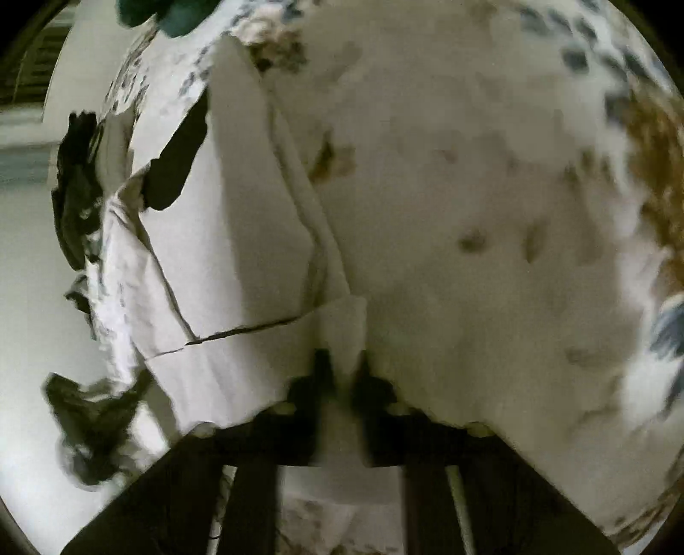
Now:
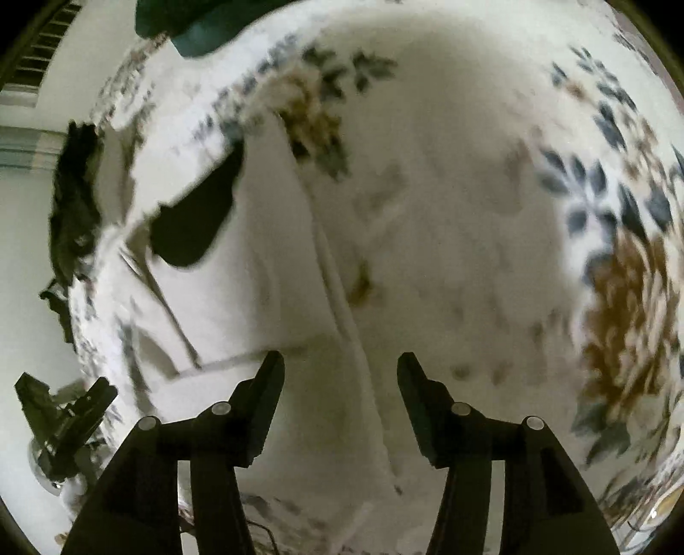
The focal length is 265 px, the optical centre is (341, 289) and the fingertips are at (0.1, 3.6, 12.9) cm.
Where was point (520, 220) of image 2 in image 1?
[499, 57]
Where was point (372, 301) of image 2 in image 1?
[339, 171]
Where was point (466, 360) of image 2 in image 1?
[475, 224]
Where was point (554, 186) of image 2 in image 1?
[534, 28]
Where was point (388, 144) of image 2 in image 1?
[344, 29]
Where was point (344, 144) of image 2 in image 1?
[303, 45]
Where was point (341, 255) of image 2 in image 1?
[302, 131]
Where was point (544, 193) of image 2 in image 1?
[524, 32]
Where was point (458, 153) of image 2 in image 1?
[415, 17]
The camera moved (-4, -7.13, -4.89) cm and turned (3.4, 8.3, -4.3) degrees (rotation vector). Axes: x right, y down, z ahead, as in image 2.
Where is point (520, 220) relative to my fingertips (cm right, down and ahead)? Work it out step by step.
In image 1: (499, 57)
Lens distortion: too large to triangulate
Depth by eye: about 15.3 cm
Right of the camera: about 12.8 cm
Down from the camera: about -4.9 cm
From the fingertips = (right, down, depth) - fingertips = (12.8, -4.9, 15.3) - (0.1, 3.6, 12.9) = (12.7, -8.5, 2.4) cm
Between the fingers? no
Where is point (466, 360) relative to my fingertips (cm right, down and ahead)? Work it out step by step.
In image 1: (475, 224)
Lens distortion: too large to triangulate
Depth by eye: about 17.0 cm
Right of the camera: about 9.0 cm
Down from the camera: about 5.1 cm
From the fingertips = (right, down, depth) - fingertips = (9.0, 5.1, 17.0) - (0.1, 3.6, 12.9) = (8.9, 1.5, 4.1) cm
Between the fingers? no
